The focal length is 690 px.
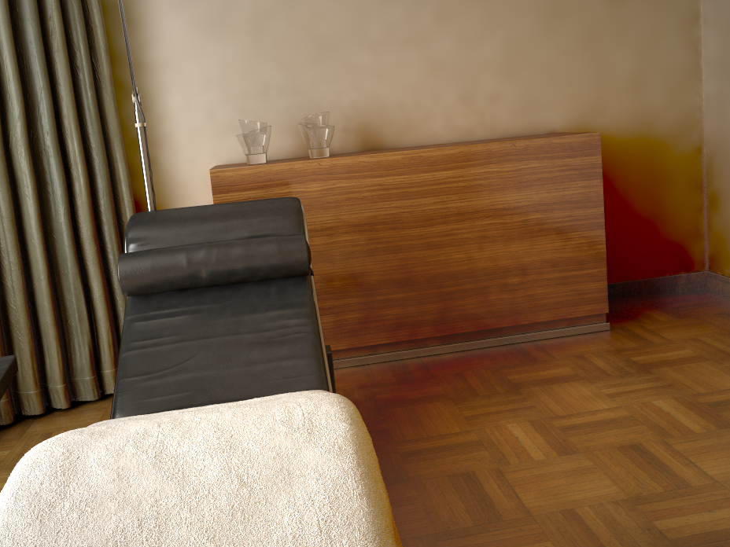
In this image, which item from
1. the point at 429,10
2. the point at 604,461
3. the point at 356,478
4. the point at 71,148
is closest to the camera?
the point at 356,478

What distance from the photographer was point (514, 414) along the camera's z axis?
240cm

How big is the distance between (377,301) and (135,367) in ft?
4.08

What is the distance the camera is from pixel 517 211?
117 inches

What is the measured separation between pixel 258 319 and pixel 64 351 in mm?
1193

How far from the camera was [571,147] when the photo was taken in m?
2.96

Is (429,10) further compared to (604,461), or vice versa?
(429,10)

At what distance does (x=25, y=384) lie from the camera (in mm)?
2742

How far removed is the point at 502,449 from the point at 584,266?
1207 mm

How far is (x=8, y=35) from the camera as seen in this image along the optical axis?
2.51 meters

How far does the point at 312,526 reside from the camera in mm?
1053

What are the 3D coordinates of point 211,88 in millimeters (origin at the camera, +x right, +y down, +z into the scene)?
(-700, -843, 3120)

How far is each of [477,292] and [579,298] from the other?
0.47 m

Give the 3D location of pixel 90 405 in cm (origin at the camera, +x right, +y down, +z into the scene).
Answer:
(-111, 53, 288)

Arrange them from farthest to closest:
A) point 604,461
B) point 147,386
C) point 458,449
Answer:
point 458,449, point 604,461, point 147,386

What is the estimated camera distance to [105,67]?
2825 mm

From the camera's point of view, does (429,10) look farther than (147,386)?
Yes

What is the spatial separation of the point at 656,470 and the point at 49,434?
2.08 metres

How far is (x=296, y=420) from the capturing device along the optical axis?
1.26m

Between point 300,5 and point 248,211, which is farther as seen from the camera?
point 300,5

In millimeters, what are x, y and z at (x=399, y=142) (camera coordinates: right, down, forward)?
(164, -627, 3291)

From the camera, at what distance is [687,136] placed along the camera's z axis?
11.5 feet

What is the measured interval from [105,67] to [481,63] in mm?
1696
